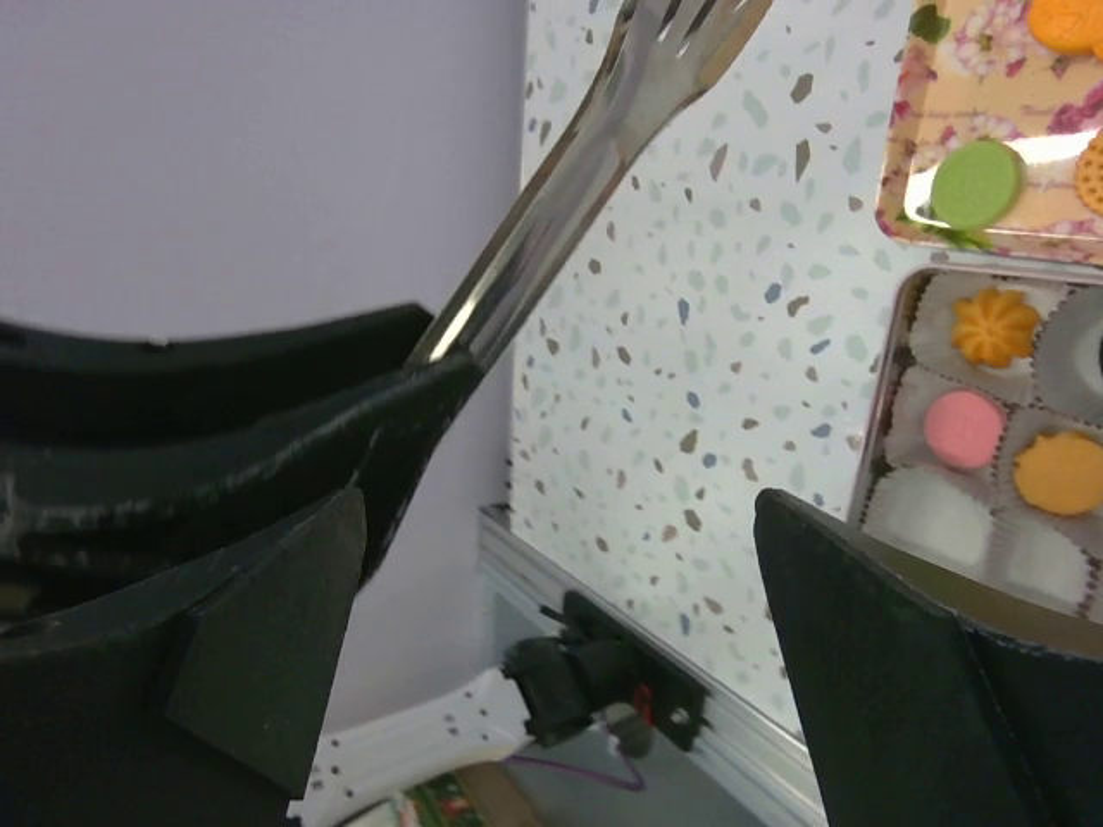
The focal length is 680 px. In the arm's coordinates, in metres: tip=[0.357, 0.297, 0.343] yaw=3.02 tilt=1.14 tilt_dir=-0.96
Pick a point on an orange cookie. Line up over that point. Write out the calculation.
Orange cookie: pixel (1059, 472)
Where the gripper would land: (1087, 413)
Error right in the image ≈ -0.011 m
Error up in the image ≈ -0.032 m
Image right, in the arm's axes = (cos(yaw), sin(yaw)) = (cos(3.02), sin(3.02)) = (-0.993, 0.121)
Image up, in the arm's axes = (-sin(yaw), cos(yaw)) = (-0.121, -0.993)
Move = error right * image right + error up * image up = -0.011 * (-0.993, 0.121) + (-0.032) * (-0.121, -0.993) = (0.015, 0.030) m
Goal = tip + move = (0.357, 0.297) + (0.015, 0.030) = (0.372, 0.327) m
Distance to move = sqrt(0.015^2 + 0.030^2) = 0.034 m
Lined up before the move (within 0.02 m)? 0.034 >= 0.02, so no
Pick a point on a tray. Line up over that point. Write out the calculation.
Tray: pixel (978, 78)
Where the gripper would land: (1087, 413)
Error right in the image ≈ -0.069 m
Error up in the image ≈ 0.173 m
Image right, in the arm's axes = (cos(yaw), sin(yaw)) = (cos(3.02), sin(3.02)) = (-0.993, 0.121)
Image up, in the arm's axes = (-sin(yaw), cos(yaw)) = (-0.121, -0.993)
Move = error right * image right + error up * image up = -0.069 * (-0.993, 0.121) + 0.173 * (-0.121, -0.993) = (0.048, -0.180) m
Goal = tip + move = (0.357, 0.297) + (0.048, -0.180) = (0.405, 0.117) m
Distance to move = sqrt(0.048^2 + (-0.180)^2) = 0.186 m
Lined up before the move (within 0.02 m)? 0.186 >= 0.02, so no
